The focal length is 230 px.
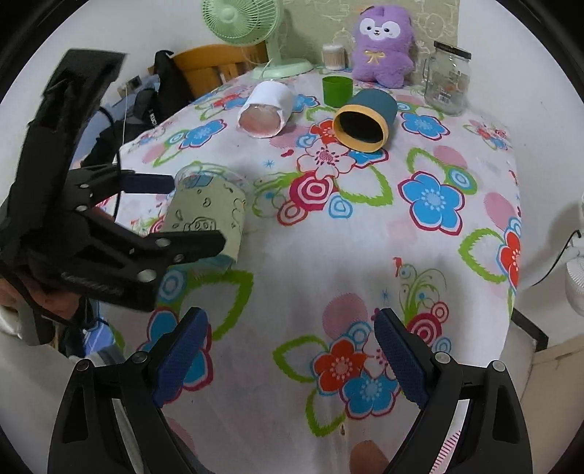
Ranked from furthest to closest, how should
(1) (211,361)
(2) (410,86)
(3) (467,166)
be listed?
(2) (410,86), (3) (467,166), (1) (211,361)

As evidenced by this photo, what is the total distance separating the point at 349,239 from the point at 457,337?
0.413ft

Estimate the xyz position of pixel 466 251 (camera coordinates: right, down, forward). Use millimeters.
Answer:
(164, 2, 162)

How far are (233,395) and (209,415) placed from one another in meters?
0.029

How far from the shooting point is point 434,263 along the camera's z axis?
164 mm

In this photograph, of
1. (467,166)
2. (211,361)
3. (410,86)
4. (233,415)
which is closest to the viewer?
(233,415)

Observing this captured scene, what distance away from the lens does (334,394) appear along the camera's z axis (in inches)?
5.10

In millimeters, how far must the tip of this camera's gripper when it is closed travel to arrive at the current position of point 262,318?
46

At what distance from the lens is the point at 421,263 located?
0.166 meters

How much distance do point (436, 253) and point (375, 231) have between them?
0.061 meters

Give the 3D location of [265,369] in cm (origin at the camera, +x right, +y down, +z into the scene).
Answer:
(-1.8, 8.8, 14.6)

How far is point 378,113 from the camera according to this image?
20.1 centimetres

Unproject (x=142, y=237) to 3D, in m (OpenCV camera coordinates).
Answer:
(-0.077, -0.006, 0.100)

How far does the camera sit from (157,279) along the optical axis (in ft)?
0.298

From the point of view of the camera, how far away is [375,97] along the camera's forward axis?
0.724 feet

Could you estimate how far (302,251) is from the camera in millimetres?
189

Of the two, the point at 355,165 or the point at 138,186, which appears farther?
the point at 355,165

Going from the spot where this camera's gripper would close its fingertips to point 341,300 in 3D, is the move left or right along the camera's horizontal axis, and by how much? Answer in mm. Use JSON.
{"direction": "right", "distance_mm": 37}

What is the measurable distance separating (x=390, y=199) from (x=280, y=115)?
17.5cm

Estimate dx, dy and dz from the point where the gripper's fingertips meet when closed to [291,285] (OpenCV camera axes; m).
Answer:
(-0.001, -0.008, 0.047)

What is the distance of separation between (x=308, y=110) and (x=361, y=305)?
313 mm

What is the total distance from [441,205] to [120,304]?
0.269 m

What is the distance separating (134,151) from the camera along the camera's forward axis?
0.379m

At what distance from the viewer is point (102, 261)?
8.1cm

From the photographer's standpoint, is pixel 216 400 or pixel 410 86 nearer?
pixel 216 400

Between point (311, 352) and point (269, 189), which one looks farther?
point (269, 189)

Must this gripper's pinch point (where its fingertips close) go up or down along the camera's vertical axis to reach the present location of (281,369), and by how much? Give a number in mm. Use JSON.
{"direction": "down", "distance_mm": 50}
